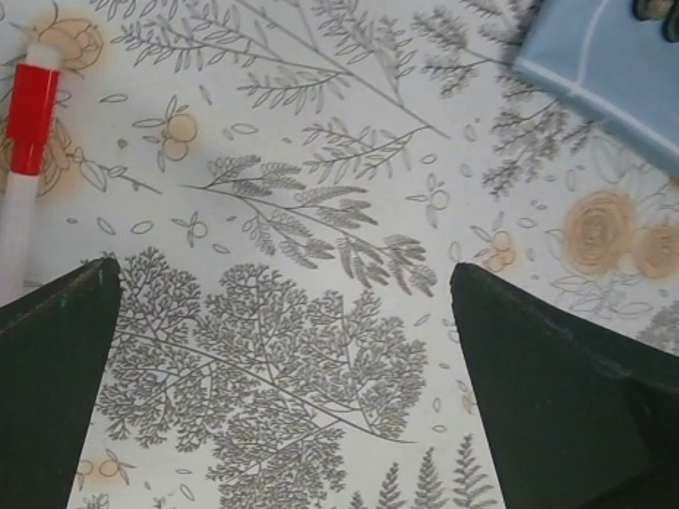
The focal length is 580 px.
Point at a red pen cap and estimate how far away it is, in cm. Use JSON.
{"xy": [35, 76], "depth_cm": 17.0}
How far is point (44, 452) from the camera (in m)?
0.10
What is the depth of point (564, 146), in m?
0.24
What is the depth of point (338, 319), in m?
0.23
